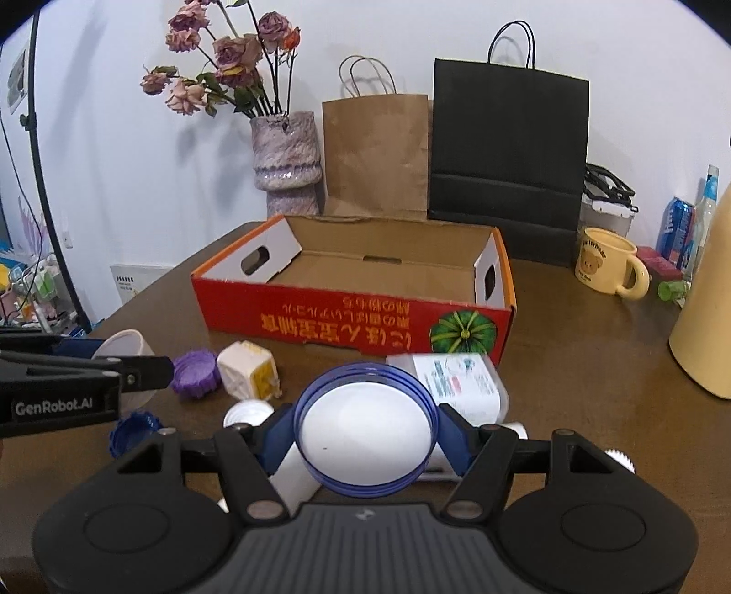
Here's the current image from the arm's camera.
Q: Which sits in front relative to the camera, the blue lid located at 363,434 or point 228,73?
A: I'd say the blue lid located at 363,434.
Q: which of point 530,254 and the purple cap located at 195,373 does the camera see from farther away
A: Point 530,254 is farther.
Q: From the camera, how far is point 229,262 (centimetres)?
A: The camera is 38.9 cm from point 229,262.
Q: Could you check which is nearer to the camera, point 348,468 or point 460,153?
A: That would be point 348,468.
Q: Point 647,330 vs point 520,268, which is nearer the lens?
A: Looks like point 647,330.
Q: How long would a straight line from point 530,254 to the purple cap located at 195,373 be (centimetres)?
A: roughly 51.9 cm
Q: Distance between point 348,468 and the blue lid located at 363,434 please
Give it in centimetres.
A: Approximately 1.5 cm.
